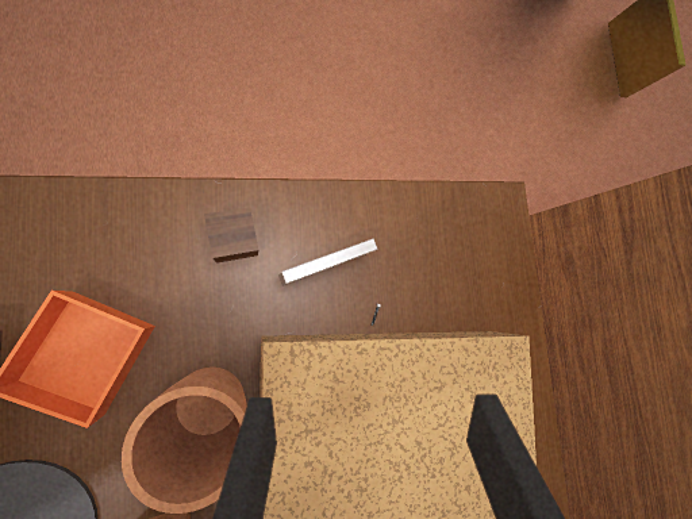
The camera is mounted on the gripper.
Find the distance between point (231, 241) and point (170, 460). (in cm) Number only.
14
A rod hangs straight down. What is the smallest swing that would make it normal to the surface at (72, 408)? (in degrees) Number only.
89
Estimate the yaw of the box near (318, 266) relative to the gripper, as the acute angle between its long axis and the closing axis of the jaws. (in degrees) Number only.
21
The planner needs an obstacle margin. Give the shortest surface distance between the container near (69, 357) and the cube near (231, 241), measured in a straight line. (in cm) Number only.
6
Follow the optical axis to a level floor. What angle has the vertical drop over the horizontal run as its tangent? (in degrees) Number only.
73
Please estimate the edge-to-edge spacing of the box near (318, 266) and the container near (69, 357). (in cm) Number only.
10
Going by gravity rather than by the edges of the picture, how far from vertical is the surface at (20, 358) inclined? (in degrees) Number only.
1
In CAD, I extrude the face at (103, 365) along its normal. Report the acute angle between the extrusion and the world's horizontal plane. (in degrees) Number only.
90
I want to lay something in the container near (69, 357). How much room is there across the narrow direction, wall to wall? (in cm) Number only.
5
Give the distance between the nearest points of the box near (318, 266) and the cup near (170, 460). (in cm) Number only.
7
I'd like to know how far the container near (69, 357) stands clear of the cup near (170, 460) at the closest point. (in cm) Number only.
3
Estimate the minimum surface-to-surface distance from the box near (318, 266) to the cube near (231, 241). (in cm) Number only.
2
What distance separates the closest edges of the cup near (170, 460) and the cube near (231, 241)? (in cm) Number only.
8
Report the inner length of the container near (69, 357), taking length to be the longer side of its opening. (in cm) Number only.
6
